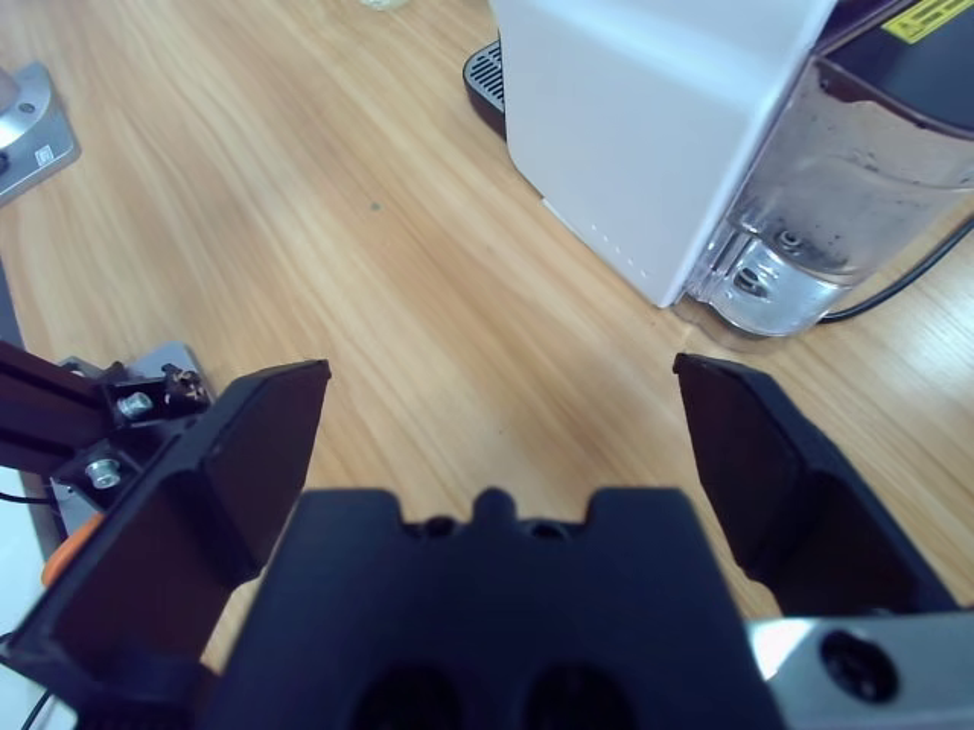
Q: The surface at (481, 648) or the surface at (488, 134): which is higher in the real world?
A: surface at (481, 648)
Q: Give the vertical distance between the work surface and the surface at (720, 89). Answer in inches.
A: 5.6
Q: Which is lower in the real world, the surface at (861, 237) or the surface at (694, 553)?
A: surface at (861, 237)
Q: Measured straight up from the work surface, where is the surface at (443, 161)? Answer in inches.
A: 0.0
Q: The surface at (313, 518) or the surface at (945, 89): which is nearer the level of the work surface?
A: surface at (945, 89)
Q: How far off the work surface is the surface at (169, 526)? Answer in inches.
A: 7.9
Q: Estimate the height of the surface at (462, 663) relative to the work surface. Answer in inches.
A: 8.7
